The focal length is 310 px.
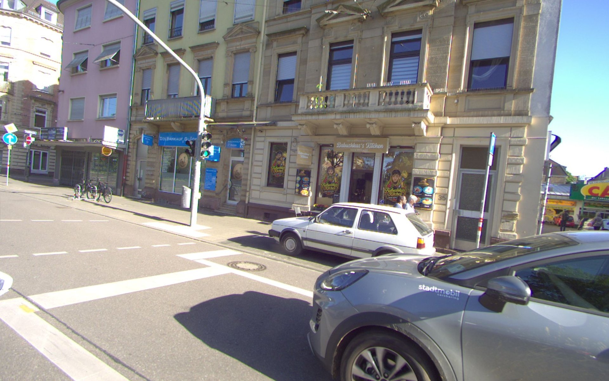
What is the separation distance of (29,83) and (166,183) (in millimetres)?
28092

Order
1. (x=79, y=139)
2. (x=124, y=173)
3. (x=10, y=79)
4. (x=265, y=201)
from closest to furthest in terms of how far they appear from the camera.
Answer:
1. (x=265, y=201)
2. (x=124, y=173)
3. (x=79, y=139)
4. (x=10, y=79)

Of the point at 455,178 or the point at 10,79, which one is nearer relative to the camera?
the point at 455,178

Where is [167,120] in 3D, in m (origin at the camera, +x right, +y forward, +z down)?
(-6.97, 15.72, -3.79)

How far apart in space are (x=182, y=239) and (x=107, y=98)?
1681 centimetres

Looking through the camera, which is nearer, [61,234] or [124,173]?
[61,234]

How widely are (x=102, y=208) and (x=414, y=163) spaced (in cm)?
1267

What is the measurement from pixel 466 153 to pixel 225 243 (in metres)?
7.73

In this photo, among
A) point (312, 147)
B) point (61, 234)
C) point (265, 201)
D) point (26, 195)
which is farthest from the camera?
point (26, 195)

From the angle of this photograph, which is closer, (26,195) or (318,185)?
(318,185)

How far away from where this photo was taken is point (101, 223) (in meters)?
9.56

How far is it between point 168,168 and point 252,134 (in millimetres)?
7737

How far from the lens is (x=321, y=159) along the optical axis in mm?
12539

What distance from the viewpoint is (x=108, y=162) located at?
19.6m

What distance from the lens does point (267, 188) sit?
13.3 m

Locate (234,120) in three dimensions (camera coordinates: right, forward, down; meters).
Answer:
(-3.26, 14.26, -3.46)

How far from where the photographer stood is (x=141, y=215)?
470 inches

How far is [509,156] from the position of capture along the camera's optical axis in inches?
357

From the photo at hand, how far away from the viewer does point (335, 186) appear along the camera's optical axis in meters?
12.1

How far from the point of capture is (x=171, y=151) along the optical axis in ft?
61.6

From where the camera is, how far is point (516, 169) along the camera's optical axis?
353 inches

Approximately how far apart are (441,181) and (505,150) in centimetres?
189

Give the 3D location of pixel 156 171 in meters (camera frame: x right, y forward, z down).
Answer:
(-8.27, 17.35, -1.46)
